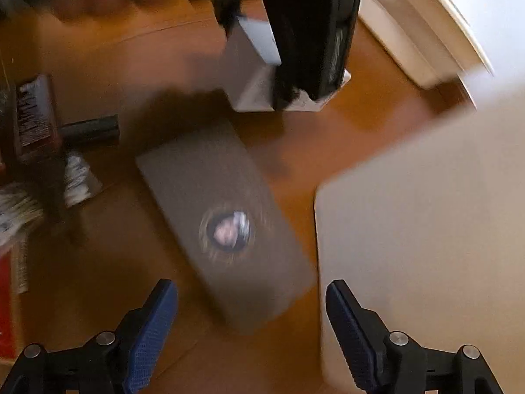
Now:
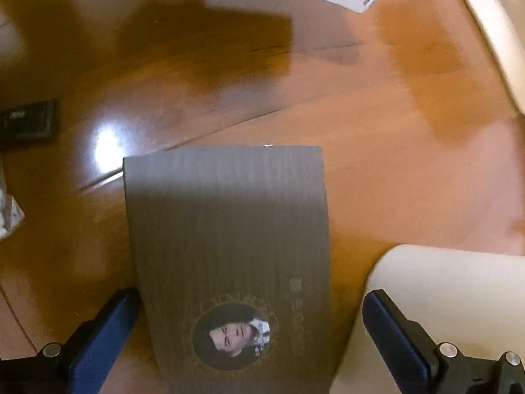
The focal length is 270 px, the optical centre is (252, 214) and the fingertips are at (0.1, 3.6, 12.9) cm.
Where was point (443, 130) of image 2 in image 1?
[359, 120]
